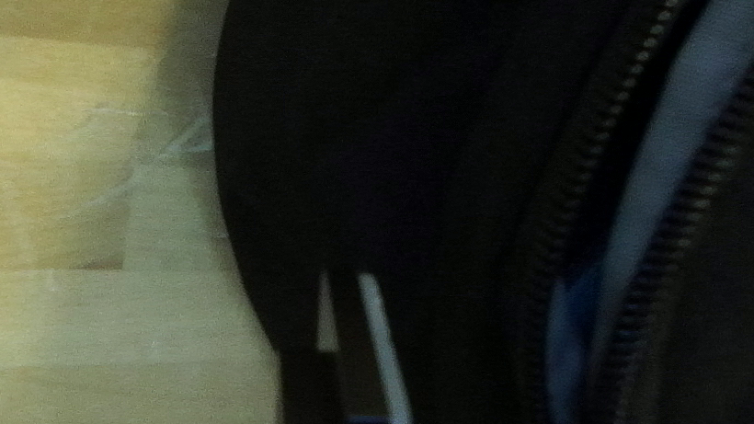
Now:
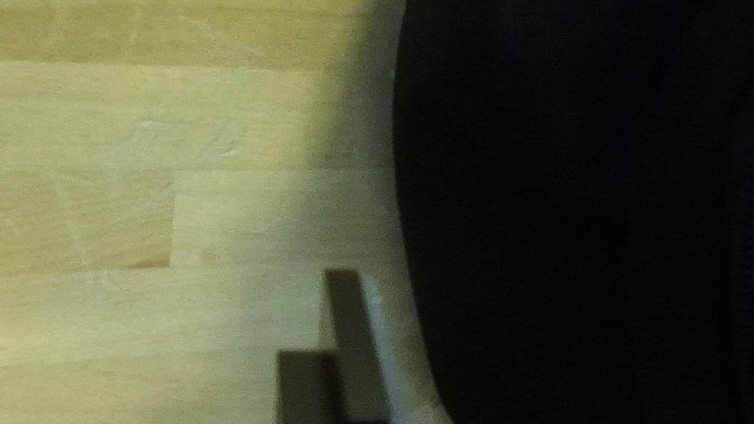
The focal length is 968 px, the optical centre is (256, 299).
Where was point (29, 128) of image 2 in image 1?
out of view
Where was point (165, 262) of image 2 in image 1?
[118, 264]
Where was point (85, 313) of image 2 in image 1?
[27, 315]
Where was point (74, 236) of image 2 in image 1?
[17, 230]
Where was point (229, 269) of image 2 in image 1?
[189, 276]
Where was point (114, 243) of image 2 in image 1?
[62, 240]
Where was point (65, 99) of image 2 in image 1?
[13, 77]
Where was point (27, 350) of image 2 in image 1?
out of view
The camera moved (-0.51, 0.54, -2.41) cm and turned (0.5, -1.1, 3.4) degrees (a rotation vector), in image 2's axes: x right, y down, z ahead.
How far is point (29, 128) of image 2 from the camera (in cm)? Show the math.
Same point in image 1: out of view, so can't triangulate
Depth by eye ≈ 23.9 cm
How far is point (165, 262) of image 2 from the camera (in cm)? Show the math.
Same point in image 1: (118, 264)
Lens distortion: small
With the camera's turn undone = (118, 264) rotated by (-0.5, 1.1, -3.4) degrees = (135, 280)
Parallax in x = 135 - 165 = -30 px
Pixels from centre = 135 - 256 = -121 px
Depth = (focal length × move right - pixels from centre × move ahead) / parallax = (968 × (-0.51) - (-121) × (-2.41)) / (-30) = (-493.68 - 291.61) / (-30) = -785.29 / (-30) = 26.2 cm
